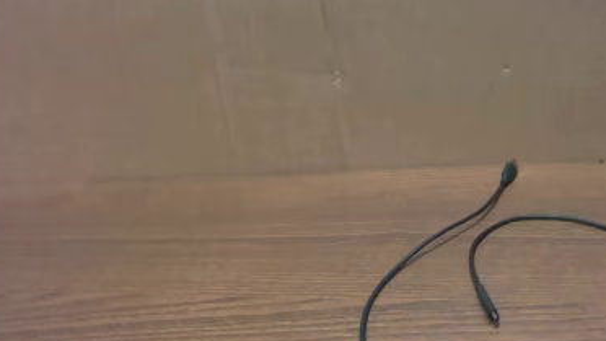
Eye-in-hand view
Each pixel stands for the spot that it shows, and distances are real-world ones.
Measured point to point, the spot at (328, 239) and the spot at (362, 235) are 3.3 centimetres apart.
Measured point to point, the spot at (315, 77) and the spot at (321, 297) are 29.3 centimetres apart.
Measured point to point, the spot at (585, 22) and the spot at (530, 100) are 9.6 centimetres apart.
Between the spot at (585, 22) and the spot at (315, 77), the one closer to the camera is the spot at (585, 22).
The scene depth at the spot at (328, 239) is 50.9 centimetres.
From where the picture was taken, the spot at (530, 100) is about 55.8 centimetres away.
